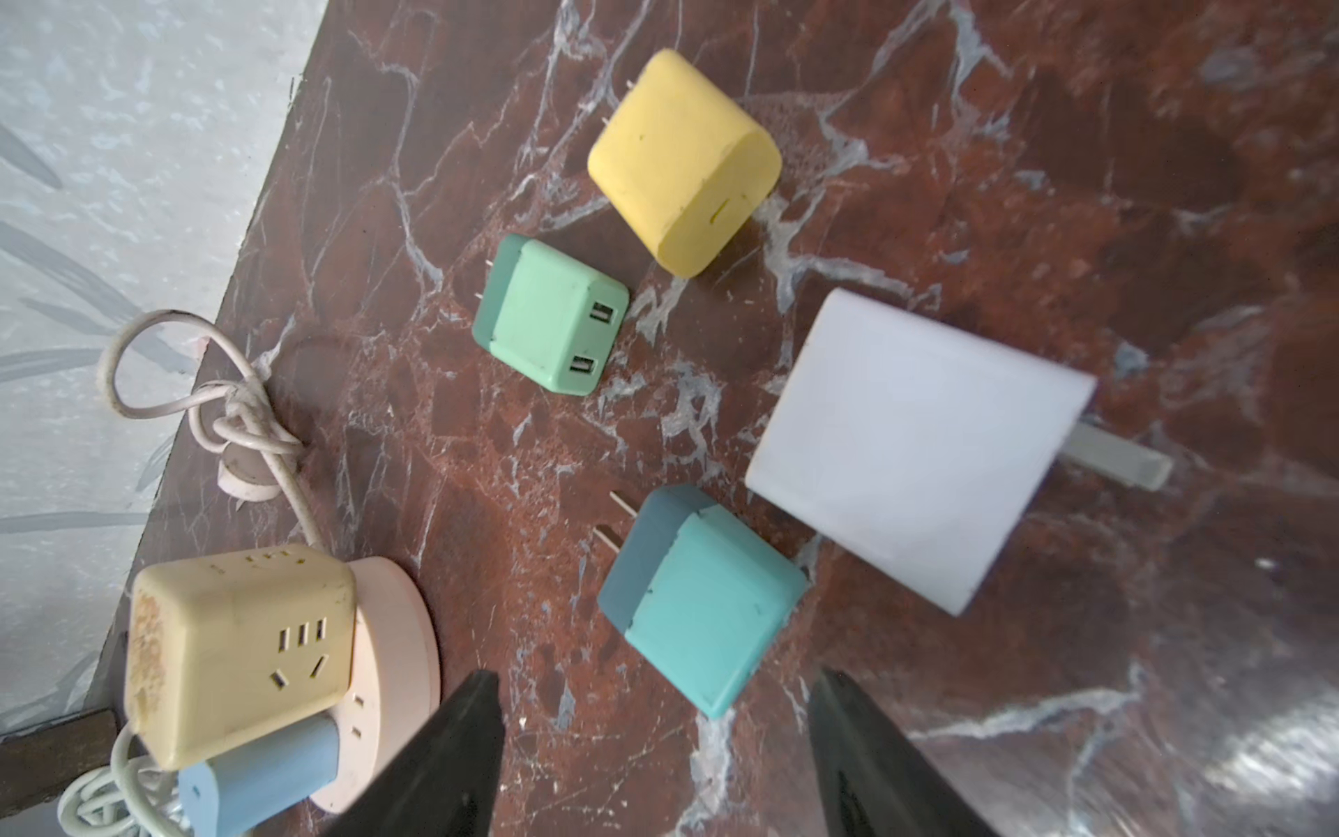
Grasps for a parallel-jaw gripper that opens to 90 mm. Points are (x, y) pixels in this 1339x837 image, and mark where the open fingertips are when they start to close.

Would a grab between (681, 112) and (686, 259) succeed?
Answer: No

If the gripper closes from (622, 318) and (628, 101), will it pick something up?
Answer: No

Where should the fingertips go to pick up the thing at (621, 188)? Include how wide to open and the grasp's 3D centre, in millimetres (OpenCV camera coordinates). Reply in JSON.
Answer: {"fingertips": [[620, 248], [766, 86]], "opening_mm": 63, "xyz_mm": [10, -74, 152]}

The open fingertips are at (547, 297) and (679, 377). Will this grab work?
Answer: No

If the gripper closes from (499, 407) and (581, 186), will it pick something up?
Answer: Yes

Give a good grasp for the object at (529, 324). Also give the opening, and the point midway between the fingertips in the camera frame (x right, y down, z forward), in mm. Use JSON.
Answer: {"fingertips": [[542, 396], [593, 237]], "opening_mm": 59, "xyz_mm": [-33, -36, 177]}

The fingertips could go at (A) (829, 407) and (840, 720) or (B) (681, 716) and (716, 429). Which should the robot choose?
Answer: B

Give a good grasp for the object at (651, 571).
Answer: [[634, 508], [816, 668]]

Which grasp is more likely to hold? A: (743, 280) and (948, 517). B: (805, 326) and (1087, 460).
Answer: B

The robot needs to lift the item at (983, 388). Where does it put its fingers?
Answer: [[771, 378], [1071, 525]]

